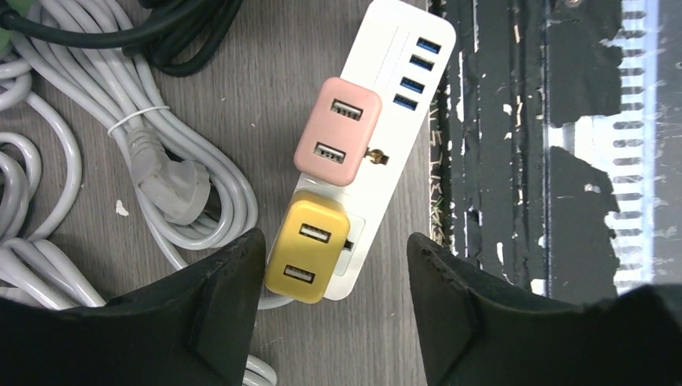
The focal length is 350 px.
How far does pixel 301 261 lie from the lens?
139 millimetres

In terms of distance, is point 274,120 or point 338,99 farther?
point 274,120

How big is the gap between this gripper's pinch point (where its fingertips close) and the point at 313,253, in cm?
1.5

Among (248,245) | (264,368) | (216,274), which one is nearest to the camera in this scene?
(216,274)

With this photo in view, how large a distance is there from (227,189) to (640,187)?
0.815 ft

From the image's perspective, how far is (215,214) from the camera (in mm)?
203

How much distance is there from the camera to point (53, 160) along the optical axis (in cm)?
20.9

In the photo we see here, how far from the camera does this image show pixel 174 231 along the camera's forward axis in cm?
19.1

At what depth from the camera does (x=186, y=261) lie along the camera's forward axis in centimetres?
21.5

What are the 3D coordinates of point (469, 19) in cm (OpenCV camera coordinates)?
(7.7, -10.5, 20.6)

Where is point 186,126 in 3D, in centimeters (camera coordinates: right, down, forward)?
(-8.9, -4.0, 19.9)

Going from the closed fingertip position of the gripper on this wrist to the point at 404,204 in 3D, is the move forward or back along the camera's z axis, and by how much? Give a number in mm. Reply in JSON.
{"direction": "forward", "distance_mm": 65}

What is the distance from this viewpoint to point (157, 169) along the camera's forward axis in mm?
173

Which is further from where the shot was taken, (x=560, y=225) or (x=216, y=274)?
(x=560, y=225)

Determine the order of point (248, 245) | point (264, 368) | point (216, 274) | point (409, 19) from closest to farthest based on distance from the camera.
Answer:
point (216, 274)
point (248, 245)
point (409, 19)
point (264, 368)

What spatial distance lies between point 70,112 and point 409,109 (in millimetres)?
200

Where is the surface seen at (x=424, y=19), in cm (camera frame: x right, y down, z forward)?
(4.3, -8.9, 17.6)

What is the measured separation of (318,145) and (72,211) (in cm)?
17.5

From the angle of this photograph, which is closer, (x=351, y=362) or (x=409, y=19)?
(x=409, y=19)

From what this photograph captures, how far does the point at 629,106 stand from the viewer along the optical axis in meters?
0.208

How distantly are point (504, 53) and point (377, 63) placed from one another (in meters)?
0.086

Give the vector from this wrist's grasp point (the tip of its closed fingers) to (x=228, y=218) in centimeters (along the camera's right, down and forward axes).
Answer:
(-6.0, -0.5, 4.4)

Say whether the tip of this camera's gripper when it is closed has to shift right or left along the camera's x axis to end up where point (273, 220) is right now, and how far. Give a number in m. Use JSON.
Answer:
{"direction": "left", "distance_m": 0.039}

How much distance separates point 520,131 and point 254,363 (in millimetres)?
210

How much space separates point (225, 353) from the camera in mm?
97

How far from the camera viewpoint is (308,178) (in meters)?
0.179

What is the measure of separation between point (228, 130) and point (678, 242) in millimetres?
285
